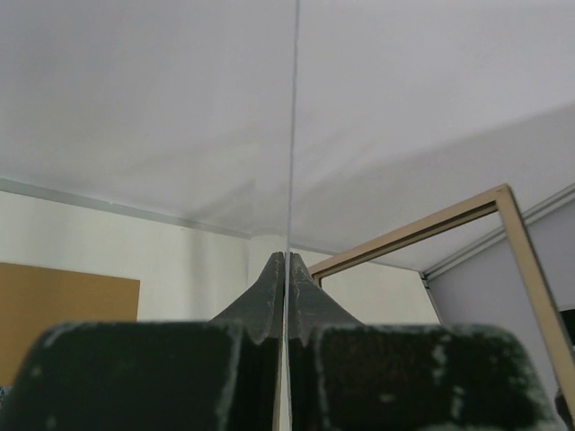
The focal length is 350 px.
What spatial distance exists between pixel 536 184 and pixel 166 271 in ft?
2.729

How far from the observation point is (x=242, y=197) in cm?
66.3

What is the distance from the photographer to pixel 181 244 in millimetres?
645

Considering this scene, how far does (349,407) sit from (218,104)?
1.657 ft

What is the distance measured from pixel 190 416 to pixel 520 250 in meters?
0.402

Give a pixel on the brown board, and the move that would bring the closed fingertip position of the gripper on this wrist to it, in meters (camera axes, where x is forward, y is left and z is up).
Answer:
[63,305], offset (0.323, 0.307, -0.101)

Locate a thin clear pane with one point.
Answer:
(294,108)

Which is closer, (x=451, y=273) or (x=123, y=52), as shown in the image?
(x=123, y=52)

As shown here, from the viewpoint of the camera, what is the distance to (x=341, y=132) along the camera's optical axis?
1.876ft

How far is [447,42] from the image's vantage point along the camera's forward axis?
466 mm

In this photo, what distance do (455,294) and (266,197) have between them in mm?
709

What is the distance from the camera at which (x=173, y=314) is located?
55.8 cm

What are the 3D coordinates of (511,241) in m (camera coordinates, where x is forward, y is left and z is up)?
(0.359, -0.228, -0.024)

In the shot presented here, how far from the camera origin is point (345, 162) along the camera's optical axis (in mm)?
634

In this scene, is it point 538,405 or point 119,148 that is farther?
point 119,148

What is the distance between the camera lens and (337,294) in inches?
31.71

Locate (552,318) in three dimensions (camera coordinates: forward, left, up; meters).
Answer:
(0.328, -0.248, -0.094)

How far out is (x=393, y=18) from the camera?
0.427m

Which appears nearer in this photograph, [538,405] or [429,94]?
[538,405]
